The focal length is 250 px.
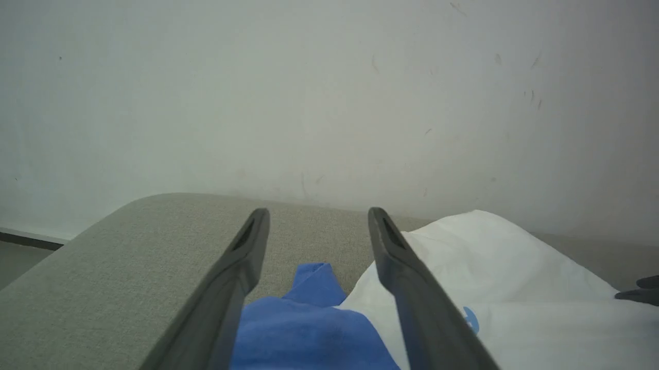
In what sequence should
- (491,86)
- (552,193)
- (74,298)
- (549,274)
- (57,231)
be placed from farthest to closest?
(57,231) → (552,193) → (491,86) → (549,274) → (74,298)

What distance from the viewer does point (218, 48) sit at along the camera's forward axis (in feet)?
1.525

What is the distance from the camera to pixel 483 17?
0.387 metres

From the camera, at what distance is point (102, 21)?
46.4 centimetres

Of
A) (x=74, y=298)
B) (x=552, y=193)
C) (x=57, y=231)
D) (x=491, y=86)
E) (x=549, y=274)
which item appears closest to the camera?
(x=74, y=298)

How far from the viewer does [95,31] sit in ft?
1.559

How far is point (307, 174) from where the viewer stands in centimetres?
56.8

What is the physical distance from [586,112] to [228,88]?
26.17 inches

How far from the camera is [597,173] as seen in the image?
1.557 feet

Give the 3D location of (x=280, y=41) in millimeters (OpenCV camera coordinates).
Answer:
(-80, -248, 446)

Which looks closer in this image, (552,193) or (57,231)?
(552,193)

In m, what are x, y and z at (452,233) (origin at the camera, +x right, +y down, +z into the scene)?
(0.174, 0.072, 0.346)

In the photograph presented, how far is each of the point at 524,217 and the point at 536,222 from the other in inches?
1.21

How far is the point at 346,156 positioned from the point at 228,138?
0.847ft

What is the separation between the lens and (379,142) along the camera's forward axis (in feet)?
1.669

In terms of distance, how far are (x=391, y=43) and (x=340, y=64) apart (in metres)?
0.093

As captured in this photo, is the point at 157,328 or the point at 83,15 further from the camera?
the point at 83,15

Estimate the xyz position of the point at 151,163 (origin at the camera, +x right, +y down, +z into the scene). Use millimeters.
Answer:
(-426, -42, 614)

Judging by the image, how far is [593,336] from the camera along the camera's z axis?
0.714ft

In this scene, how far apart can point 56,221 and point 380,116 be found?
1038 mm

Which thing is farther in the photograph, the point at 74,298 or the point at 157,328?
the point at 74,298

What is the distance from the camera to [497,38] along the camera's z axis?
398 mm

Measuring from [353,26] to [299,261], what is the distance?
0.382 m
